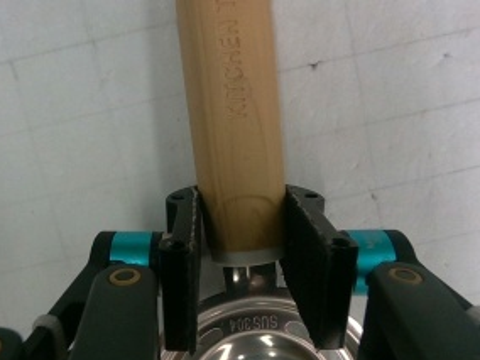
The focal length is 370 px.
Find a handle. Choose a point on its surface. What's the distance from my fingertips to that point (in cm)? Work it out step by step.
Where the fingertips would meet: at (231, 230), depth ≈ 11.2 cm
Handle: at (223, 26), depth ≈ 7.9 cm
Forward = object depth - fingertip depth = 7.9 - 11.2 = -3.3 cm
Right of the fingertips ≈ -0.4 cm
Down from the fingertips ≈ -4.6 cm
Straight-line distance = √(forward² + right² + down²) = √((-3.3)² + (-0.4)² + (-4.6)²) = 5.7 cm
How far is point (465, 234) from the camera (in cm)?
11.1
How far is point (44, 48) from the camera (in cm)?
10.2
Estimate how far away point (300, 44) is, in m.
0.103
